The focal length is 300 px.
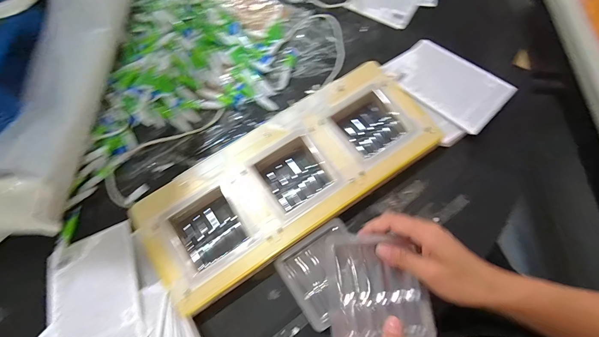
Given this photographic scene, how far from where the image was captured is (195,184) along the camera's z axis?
42.4 centimetres

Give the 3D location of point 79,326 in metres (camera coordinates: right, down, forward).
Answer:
(-0.278, 0.200, 0.382)

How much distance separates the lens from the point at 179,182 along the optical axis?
42.4cm

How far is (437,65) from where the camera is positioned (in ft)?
1.629

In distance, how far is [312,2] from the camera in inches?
22.28

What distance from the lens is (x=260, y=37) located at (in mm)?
536

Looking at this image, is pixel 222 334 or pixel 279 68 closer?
pixel 222 334

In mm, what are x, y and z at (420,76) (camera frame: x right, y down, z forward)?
(198, -150, 492)

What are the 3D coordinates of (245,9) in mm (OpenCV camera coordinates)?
(-101, -296, 562)

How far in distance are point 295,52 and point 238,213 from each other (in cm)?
30.8

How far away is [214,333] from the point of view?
38.8 cm

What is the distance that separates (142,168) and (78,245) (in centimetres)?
13.9

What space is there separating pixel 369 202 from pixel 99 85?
0.457 m

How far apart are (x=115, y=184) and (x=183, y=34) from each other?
276mm

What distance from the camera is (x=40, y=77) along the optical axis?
421 mm

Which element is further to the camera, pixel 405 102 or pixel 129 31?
pixel 129 31

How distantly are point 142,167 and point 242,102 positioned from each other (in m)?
0.189

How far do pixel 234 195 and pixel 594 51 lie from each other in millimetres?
648

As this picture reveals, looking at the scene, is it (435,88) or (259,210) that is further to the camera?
(435,88)

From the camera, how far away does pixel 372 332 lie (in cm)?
29.1

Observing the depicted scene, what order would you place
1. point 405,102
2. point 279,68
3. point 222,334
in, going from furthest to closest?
1. point 279,68
2. point 405,102
3. point 222,334

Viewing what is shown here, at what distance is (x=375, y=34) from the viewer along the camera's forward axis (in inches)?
21.37

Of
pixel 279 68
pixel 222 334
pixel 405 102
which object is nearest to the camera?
pixel 222 334
